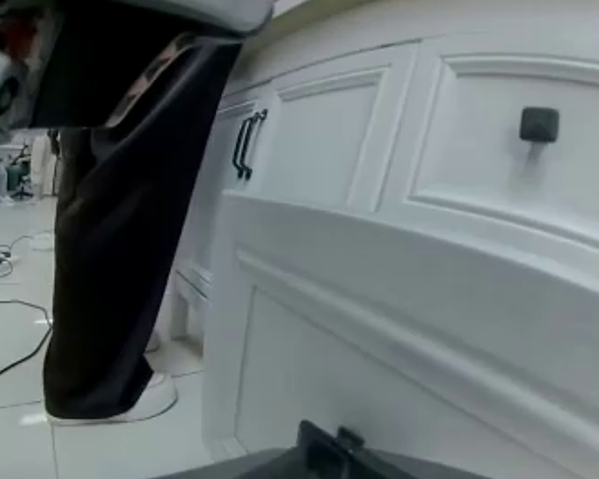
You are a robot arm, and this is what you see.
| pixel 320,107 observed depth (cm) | 39 |
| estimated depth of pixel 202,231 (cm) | 65 |
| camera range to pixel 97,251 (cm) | 40 |
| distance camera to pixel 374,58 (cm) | 32 |
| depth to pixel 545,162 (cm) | 18 |
